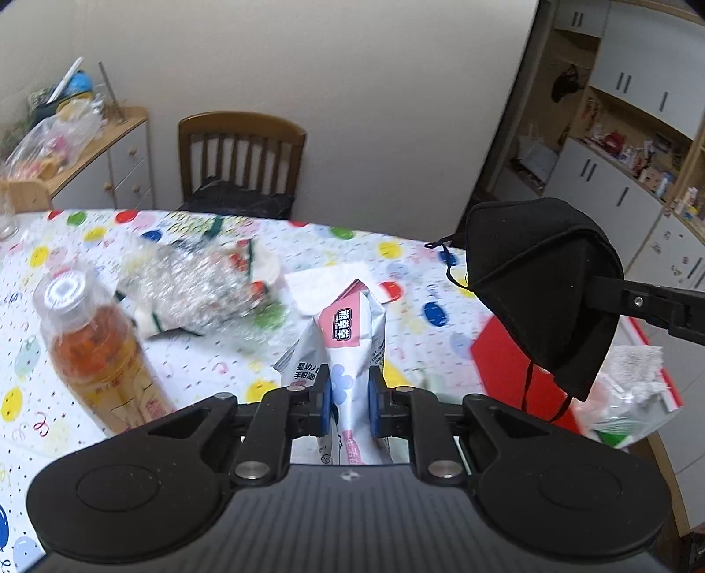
How far is the balloon-print tablecloth at (198,362) from where the picture was taken?
=> roughly 32.6cm
How far is the tea bottle at (97,348) from where the picture was taken?
=> roughly 14.8cm
How far is the red box at (502,370) from where the picture was taken?
=> roughly 34.6cm
How far is the spot at pixel (370,275) from where the picture was taken?
=> roughly 48.8cm
